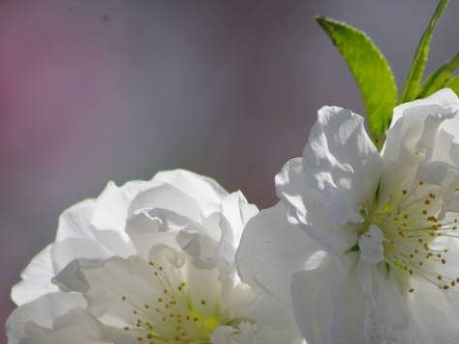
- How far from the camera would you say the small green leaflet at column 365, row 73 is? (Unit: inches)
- ~6.3 in
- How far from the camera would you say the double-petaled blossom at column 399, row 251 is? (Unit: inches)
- ~6.3 in
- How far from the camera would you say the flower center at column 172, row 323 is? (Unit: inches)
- ~6.3 in
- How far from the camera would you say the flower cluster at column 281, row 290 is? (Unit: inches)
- ~5.8 in
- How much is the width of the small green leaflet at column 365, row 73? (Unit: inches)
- ~0.2 in
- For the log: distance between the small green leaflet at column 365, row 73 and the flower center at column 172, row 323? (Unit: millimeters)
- ~44 mm
